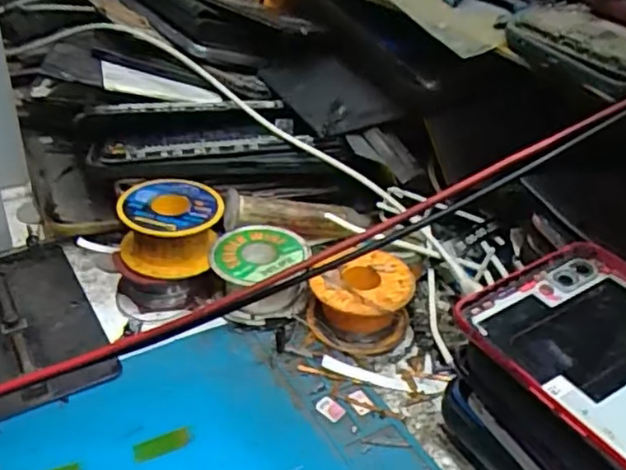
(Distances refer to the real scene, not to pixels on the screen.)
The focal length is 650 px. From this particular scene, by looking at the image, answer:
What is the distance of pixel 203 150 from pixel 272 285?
15.0cm

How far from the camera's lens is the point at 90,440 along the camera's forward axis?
0.928ft

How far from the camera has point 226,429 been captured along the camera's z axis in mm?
291

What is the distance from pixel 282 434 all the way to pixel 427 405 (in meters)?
0.072

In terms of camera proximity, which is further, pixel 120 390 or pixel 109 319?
pixel 109 319

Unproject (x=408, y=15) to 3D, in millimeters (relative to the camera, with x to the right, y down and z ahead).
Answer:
(52, -119, 356)

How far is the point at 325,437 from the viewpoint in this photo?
294 mm

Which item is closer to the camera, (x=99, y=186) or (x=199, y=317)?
(x=199, y=317)

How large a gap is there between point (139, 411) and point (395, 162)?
210 mm

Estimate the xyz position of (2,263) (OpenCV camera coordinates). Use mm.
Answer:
(-181, 17, 375)

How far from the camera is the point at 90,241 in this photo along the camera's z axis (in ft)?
1.299

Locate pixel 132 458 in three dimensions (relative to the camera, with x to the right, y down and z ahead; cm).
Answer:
(-7.7, 9.5, 27.5)

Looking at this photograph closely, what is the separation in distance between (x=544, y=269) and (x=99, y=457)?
202 millimetres

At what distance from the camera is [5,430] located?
0.283 m

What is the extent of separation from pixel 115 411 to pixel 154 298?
0.076m

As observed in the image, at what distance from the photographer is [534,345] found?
240 mm

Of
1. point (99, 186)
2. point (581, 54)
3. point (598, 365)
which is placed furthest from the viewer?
point (99, 186)

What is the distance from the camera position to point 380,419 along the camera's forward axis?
11.92 inches

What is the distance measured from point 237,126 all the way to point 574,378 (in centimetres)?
26.0

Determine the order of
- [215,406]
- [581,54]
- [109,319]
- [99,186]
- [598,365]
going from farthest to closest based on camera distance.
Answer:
1. [99,186]
2. [109,319]
3. [215,406]
4. [581,54]
5. [598,365]

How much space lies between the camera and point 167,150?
1.270 feet

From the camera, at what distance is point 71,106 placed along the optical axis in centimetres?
46.1
